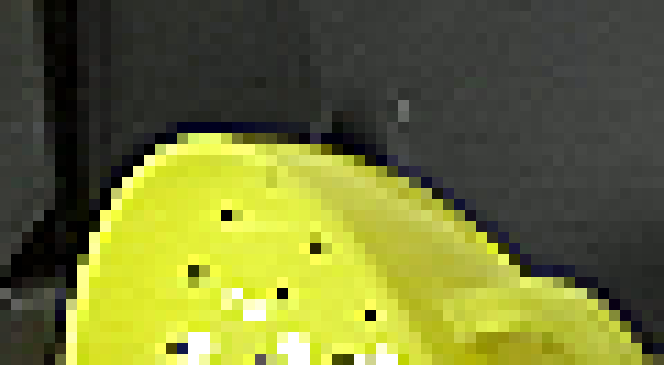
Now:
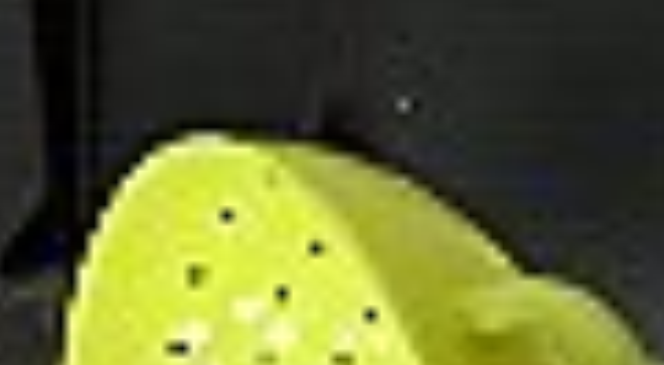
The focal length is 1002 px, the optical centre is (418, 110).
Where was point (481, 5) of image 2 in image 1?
[486, 10]
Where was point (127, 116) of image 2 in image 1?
[135, 123]
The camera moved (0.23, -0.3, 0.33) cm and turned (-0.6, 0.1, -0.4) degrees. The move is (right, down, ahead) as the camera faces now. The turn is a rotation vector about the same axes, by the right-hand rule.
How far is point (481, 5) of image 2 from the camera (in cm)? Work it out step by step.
Match in image 1: (486, 10)
Lens distortion: small
With the camera's turn undone = (486, 10) rotated by (0.6, -0.1, 0.4) degrees = (485, 0)
Disparity in y = 0 - 5 = -5 px, too small to triangulate
Estimated depth: about 49.1 cm
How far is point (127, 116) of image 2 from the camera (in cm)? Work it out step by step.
Match in image 1: (135, 123)
Lens distortion: small
With the camera's turn undone = (135, 123) rotated by (0.6, -0.1, 0.4) degrees = (133, 111)
Disparity in x = 133 - 127 = 6 px, too small to triangulate
Estimated depth: about 63.1 cm
